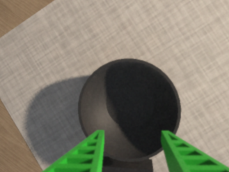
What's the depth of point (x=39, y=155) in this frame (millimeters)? About 283 millimeters.
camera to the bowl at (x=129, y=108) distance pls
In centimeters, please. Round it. Approximately 26 centimeters.
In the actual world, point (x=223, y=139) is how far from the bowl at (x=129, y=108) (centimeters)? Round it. The distance is about 11 centimeters.
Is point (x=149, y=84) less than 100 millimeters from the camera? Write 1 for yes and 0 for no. 0
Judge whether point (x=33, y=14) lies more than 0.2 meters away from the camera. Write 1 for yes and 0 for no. 1
